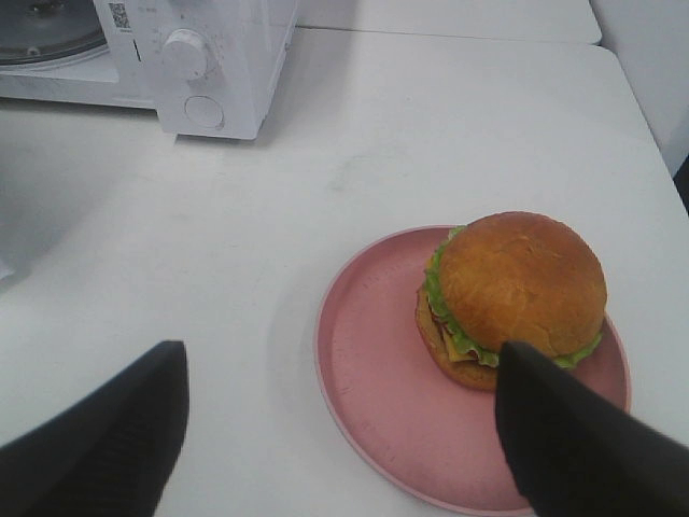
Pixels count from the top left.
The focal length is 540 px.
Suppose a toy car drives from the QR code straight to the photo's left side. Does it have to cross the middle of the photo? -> no
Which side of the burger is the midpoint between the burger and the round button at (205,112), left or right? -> left
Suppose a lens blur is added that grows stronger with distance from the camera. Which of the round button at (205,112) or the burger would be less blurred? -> the burger
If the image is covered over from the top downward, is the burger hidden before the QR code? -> no
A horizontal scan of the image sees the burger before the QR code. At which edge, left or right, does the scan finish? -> left
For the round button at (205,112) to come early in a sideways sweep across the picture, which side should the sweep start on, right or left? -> left
